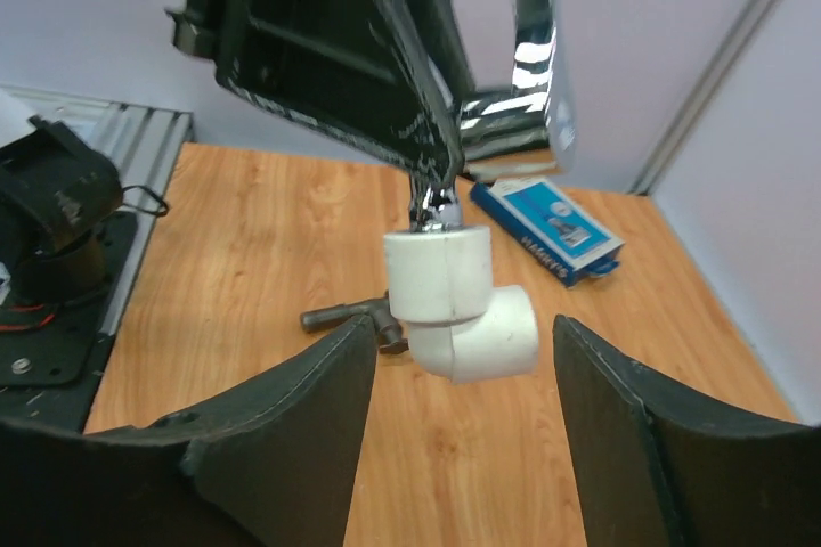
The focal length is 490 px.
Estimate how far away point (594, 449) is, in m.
0.107
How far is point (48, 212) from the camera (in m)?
0.325
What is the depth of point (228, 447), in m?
0.062
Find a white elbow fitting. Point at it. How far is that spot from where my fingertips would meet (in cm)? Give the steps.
Where the fingertips would meet: at (449, 330), depth ≈ 14.9 cm
White elbow fitting: at (469, 319), depth ≈ 16.1 cm
Ahead = object depth − fingertip depth = 16.1 − 14.9 = 1.2 cm
Right of the fingertips ≈ 0.6 cm
Down from the fingertips ≈ -0.2 cm
Distance = √(ahead² + right² + down²) = √(1.2² + 0.6² + (-0.2)²) = 1.4 cm
